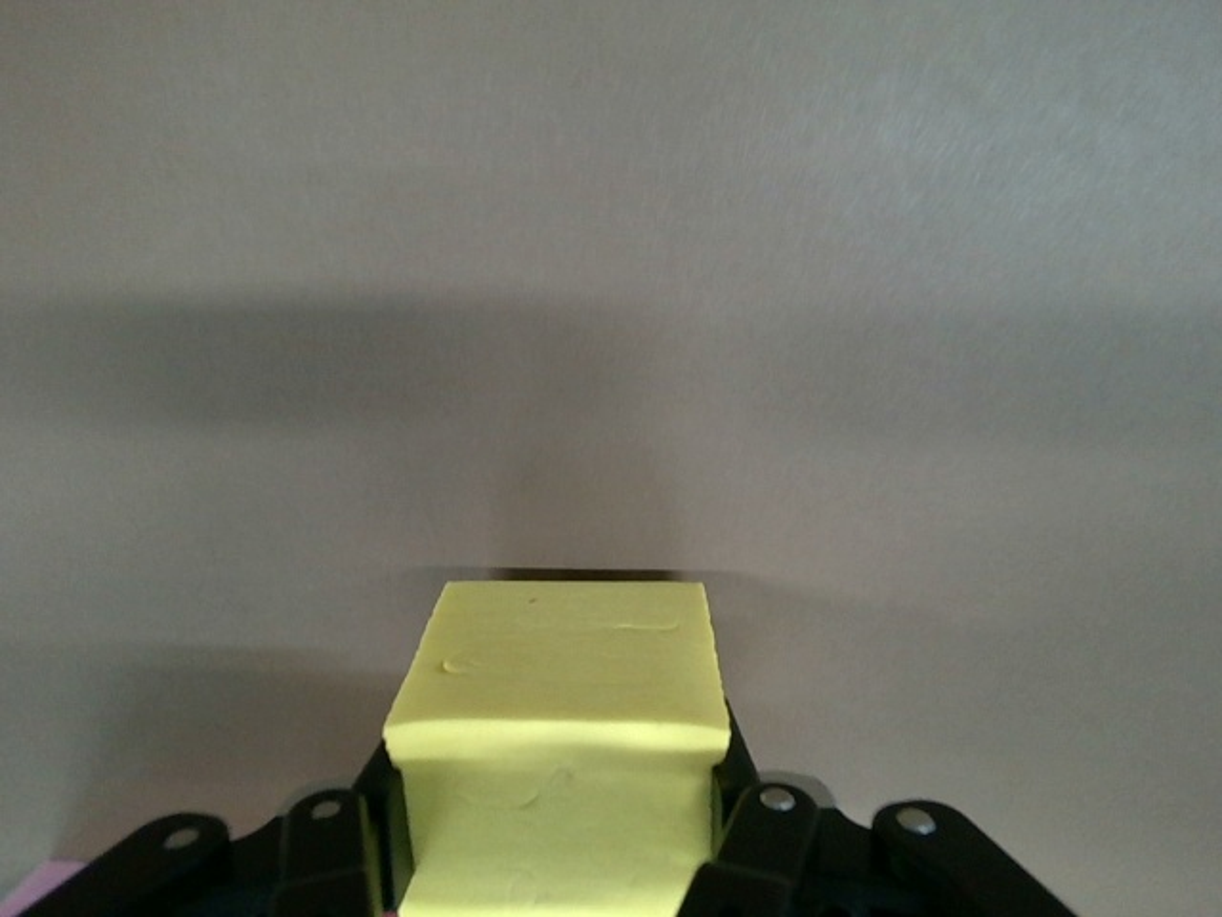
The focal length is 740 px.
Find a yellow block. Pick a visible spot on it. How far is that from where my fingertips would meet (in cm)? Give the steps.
Where the fingertips would meet: at (567, 730), depth ≈ 16.4 cm
Yellow block: at (558, 725), depth ≈ 12.1 cm
Forward = object depth - fingertip depth = 12.1 - 16.4 = -4.3 cm
Right of the fingertips ≈ 0.1 cm
Down from the fingertips ≈ -1.6 cm
Total distance = √(forward² + right² + down²) = √((-4.3)² + 0.1² + (-1.6)²) = 4.6 cm
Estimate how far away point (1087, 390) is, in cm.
17.5
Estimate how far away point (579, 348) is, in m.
0.179
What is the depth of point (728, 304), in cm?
17.4
